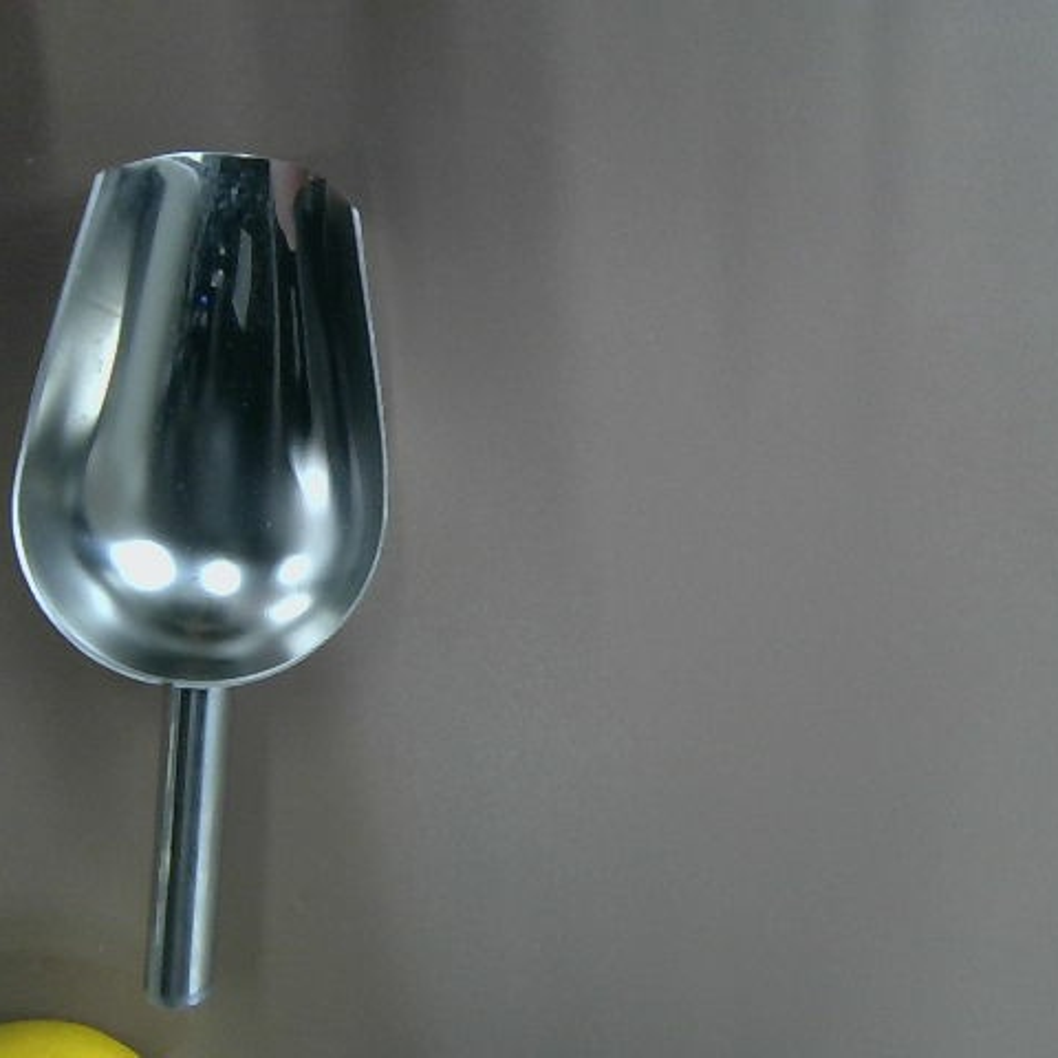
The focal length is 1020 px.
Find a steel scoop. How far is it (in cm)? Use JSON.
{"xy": [195, 439], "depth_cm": 28.1}
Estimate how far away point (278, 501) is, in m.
0.29
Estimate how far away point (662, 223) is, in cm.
30.9
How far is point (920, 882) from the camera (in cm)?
37.0
